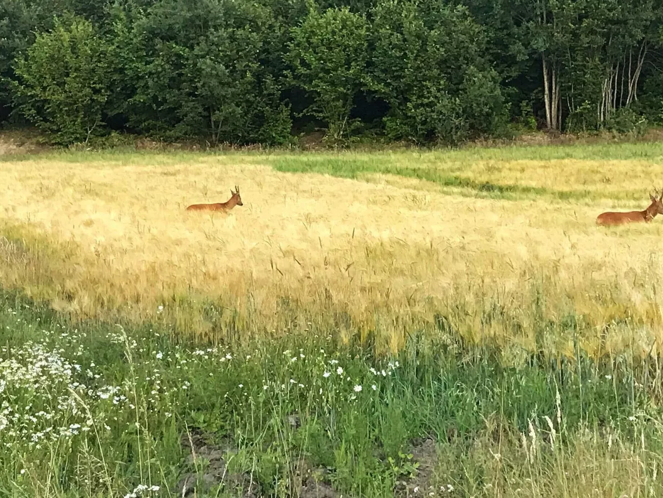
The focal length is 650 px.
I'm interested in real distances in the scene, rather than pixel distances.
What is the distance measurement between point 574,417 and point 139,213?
11.7 metres

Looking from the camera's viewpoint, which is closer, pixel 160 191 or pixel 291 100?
pixel 160 191

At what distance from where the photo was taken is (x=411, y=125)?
44943mm

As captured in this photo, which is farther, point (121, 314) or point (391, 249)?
point (391, 249)

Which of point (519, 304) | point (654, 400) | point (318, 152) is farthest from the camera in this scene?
point (318, 152)

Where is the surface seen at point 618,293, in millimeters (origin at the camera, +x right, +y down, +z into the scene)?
(2668, 417, 6003)

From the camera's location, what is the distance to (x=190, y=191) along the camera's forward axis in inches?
768

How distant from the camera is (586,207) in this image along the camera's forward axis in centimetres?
1603

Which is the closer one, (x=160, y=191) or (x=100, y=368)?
(x=100, y=368)

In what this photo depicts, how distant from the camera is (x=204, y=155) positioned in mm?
37191

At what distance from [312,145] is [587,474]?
43.8 m

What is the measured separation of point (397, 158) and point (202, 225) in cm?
1935

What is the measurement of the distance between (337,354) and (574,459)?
2.03 meters

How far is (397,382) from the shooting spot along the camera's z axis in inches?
178

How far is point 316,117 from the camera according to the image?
48.8m

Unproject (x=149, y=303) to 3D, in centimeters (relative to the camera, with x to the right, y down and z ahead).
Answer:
(-188, 56, 670)

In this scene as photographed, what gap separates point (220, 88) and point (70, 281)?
1507 inches

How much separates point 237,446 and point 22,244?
7601 millimetres

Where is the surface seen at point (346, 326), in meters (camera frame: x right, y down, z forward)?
(0.14, 0.69, 5.77)

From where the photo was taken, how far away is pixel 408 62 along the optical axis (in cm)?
4423

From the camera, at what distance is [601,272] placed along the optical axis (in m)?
7.10

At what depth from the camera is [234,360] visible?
496cm

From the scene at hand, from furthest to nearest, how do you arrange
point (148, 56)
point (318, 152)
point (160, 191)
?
point (148, 56) → point (318, 152) → point (160, 191)
